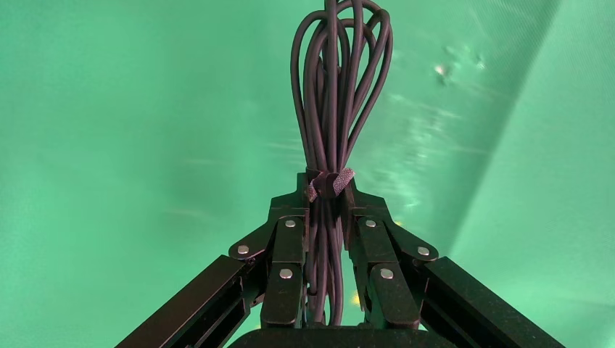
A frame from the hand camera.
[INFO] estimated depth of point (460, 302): 9 cm
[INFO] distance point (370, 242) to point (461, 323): 3 cm
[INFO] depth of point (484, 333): 8 cm
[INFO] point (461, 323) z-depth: 9 cm
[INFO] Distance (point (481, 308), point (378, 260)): 3 cm
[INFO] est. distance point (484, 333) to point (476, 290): 1 cm
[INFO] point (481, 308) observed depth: 8 cm
